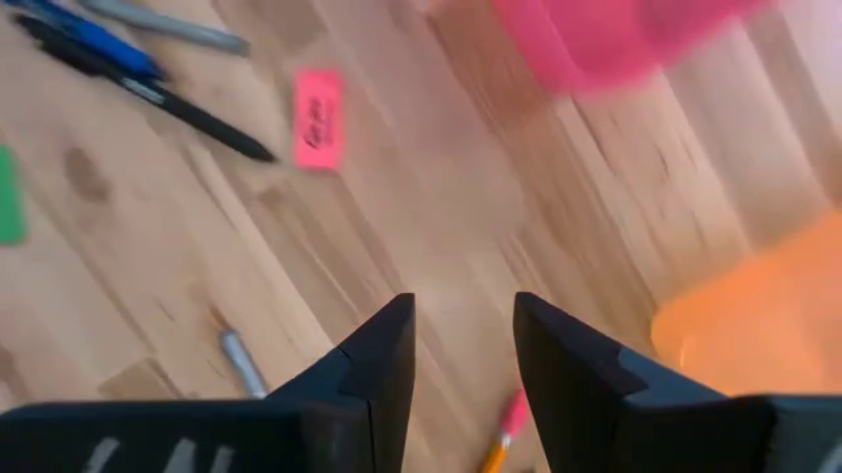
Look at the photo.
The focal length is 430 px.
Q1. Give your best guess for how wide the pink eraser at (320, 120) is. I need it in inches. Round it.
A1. Best guess: 1in.

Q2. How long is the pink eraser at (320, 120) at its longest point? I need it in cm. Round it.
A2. Roughly 5cm at its longest.

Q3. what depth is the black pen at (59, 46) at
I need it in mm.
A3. 213mm, roughly.

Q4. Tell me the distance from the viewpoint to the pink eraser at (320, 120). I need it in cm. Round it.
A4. It's 22cm away.

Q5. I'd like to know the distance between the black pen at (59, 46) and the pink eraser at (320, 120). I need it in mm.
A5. Roughly 135mm.

